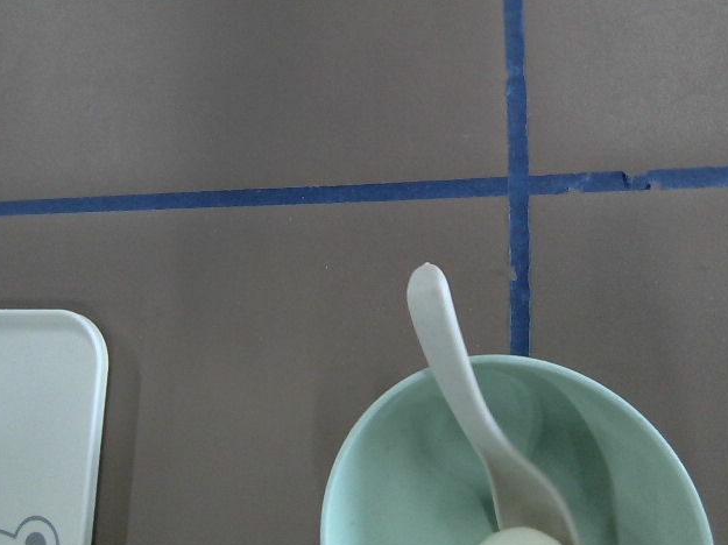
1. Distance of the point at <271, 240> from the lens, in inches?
About 11.7 inches from the camera.
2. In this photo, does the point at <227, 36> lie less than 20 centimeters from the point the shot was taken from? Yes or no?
no
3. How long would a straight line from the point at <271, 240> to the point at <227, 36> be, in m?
roughly 0.132 meters
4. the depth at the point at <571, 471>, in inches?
Looks like 8.9 inches.
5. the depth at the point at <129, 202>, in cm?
32.3 centimeters from the camera.
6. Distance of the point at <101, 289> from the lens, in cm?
31.9 centimeters.
